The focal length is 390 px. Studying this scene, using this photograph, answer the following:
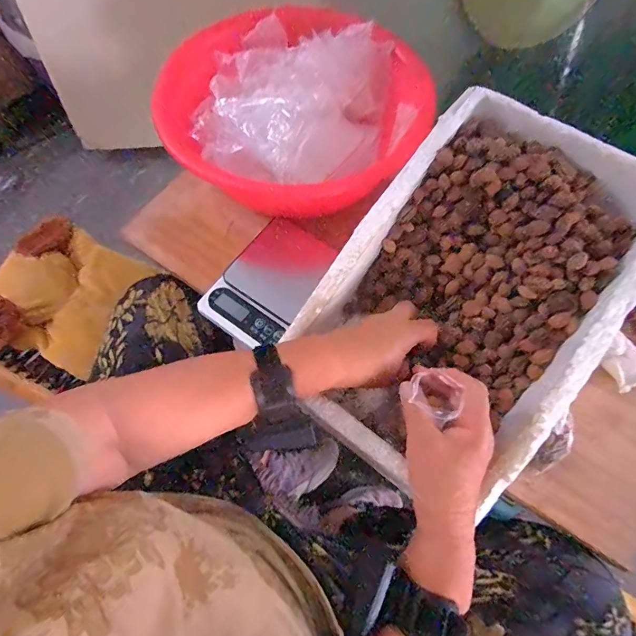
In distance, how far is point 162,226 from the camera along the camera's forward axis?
0.597 m

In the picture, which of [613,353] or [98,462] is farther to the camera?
[613,353]

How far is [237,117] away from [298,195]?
0.138 meters

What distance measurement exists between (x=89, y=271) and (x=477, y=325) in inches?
22.75

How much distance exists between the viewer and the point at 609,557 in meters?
0.418

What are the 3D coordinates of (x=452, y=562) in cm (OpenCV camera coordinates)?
(10.7, 19.5, 30.8)

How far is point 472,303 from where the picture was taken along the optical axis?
444mm

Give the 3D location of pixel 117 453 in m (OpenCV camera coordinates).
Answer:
(-0.163, 0.110, 0.312)

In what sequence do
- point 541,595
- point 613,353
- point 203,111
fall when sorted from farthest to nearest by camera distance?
point 203,111
point 613,353
point 541,595

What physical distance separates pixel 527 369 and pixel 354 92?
46.3cm

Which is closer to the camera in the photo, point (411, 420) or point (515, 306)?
point (411, 420)

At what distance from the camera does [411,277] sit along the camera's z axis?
46.4 cm

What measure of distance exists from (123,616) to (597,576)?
449mm

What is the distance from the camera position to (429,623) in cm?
29.7

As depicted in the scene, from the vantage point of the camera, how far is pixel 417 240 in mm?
454

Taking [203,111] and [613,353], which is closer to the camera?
[613,353]

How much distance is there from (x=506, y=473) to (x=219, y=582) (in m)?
0.270

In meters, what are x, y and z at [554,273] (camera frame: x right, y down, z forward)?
(0.248, -0.047, 0.406)

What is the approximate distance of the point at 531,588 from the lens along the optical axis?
394 millimetres

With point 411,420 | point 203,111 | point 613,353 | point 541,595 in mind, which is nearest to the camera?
point 411,420

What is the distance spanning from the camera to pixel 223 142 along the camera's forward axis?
1.664 feet

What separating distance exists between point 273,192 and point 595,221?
14.23 inches

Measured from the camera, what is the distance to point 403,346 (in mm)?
409
